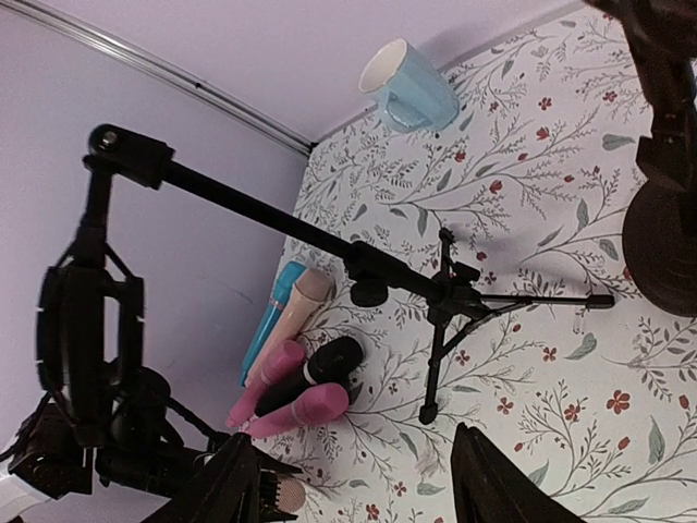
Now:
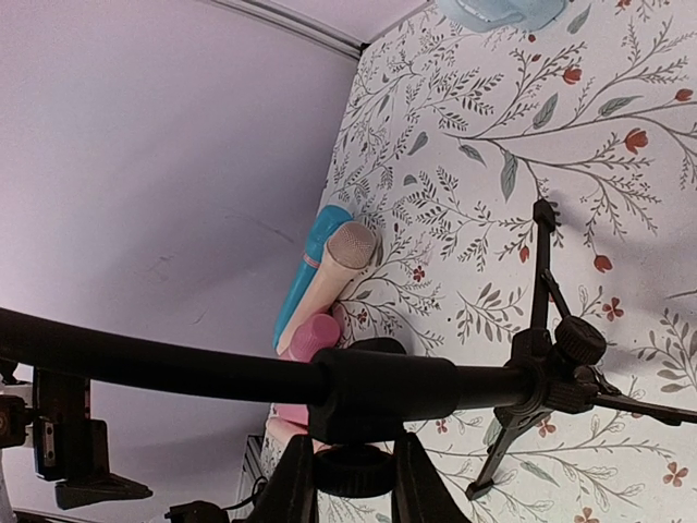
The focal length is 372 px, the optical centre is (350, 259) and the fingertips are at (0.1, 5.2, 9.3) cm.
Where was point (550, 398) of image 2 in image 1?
[453, 295]
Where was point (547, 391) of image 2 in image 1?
[451, 292]
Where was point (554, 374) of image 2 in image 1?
[455, 284]
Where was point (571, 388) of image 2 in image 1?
[461, 289]
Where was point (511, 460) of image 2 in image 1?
[445, 389]
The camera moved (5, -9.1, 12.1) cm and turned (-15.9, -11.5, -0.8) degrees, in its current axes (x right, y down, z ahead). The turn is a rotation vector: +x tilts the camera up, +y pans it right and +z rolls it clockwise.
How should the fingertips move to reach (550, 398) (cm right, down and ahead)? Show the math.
Match in image 1: (453, 295)
Lens distortion: too large to triangulate
Depth ~ 11.3 cm
Right of the camera ~ 7.2 cm
Down from the camera ~ 4.9 cm
From the fingertips = (right, down, depth) - fingertips = (7.2, 4.9, 11.3) - (0.1, 5.2, 9.3) = (7.1, -0.3, 2.0) cm
Between the fingers? no
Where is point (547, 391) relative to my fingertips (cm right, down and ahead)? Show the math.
Match in image 1: (451, 292)
Lens distortion: too large to triangulate
Depth ~ 11.4 cm
Right of the camera ~ 7.0 cm
Down from the camera ~ 4.7 cm
From the fingertips = (right, down, depth) - fingertips = (7.0, 4.7, 11.4) - (0.1, 5.2, 9.3) = (6.9, -0.5, 2.1) cm
Between the fingers? no
